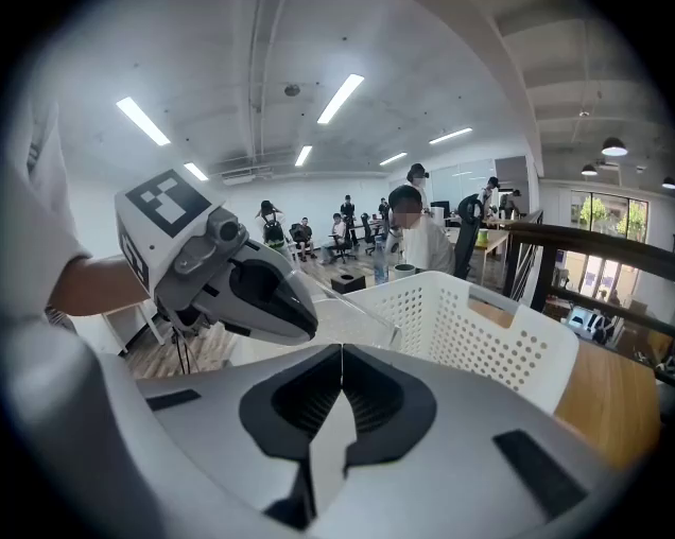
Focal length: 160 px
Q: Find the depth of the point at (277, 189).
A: 462 centimeters
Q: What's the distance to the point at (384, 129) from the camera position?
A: 364 centimeters
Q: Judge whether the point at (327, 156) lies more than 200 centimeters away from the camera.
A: yes
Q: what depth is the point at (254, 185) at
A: 438 centimeters
